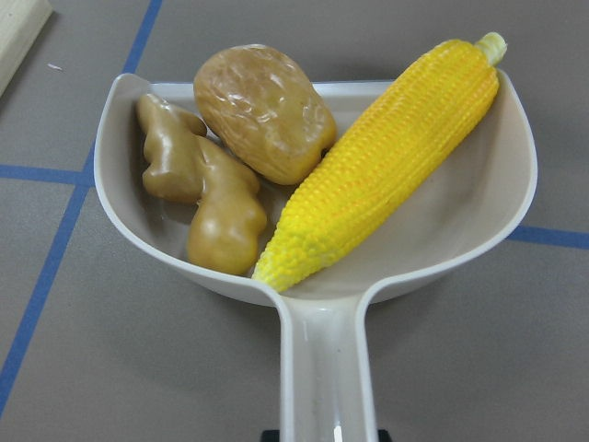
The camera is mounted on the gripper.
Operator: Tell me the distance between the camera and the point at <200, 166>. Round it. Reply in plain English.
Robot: Depth: 22 centimetres.
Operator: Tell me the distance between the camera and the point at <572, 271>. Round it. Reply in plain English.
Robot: Depth: 24 centimetres.
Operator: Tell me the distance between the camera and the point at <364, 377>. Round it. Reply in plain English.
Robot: Depth: 14 centimetres.
